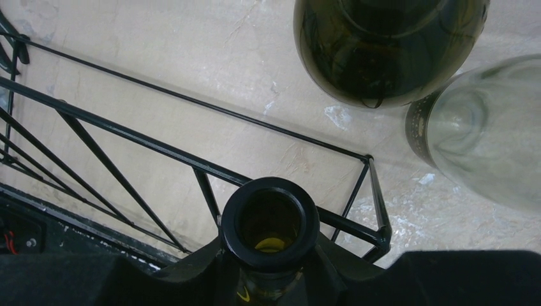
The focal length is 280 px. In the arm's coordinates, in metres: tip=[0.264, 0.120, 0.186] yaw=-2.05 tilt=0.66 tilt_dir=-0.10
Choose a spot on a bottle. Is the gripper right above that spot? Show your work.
Bottle: at (382, 48)
Where the gripper would land: (271, 224)
Offset right in the image ~ 0.049 m
Offset up in the image ~ 0.077 m
Image right, in the arm's axes = (cos(yaw), sin(yaw)) = (cos(-2.05), sin(-2.05)) = (-0.461, -0.887)
Image up, in the arm's axes = (-sin(yaw), cos(yaw)) = (0.887, -0.461)
Move = offset right * image right + offset up * image up = 0.049 * (-0.461, -0.887) + 0.077 * (0.887, -0.461) = (0.046, -0.079) m
Goal = tip + move = (0.264, 0.120) + (0.046, -0.079) = (0.310, 0.041) m
Length of the move = sqrt(0.046**2 + (-0.079)**2) = 0.091 m
Lined up (within 0.02 m)? 0.091 >= 0.02, so no
